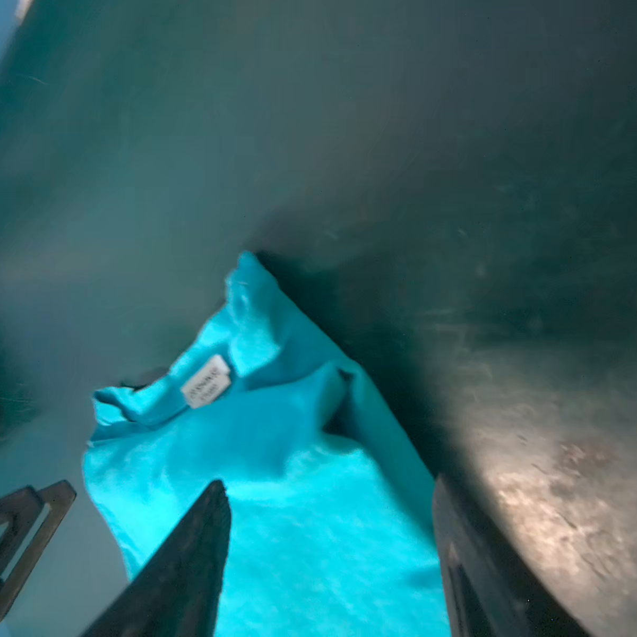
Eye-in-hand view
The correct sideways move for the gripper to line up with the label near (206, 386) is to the left.
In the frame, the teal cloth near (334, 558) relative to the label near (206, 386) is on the right.
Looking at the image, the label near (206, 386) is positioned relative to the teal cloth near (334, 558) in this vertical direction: up.
